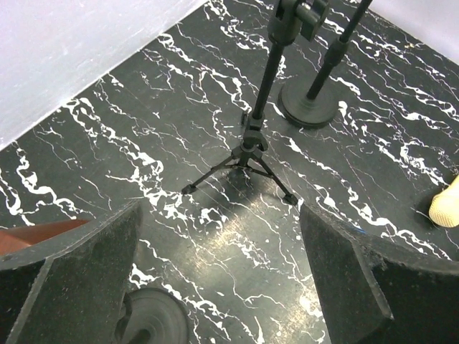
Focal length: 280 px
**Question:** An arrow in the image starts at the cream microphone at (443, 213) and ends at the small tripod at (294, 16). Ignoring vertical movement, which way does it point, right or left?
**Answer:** left

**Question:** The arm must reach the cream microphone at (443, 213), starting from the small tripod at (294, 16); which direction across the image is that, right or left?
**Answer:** right

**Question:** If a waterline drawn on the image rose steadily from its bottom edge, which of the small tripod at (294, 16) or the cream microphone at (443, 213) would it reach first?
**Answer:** the cream microphone

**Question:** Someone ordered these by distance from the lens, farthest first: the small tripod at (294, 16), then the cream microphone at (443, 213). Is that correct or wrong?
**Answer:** wrong

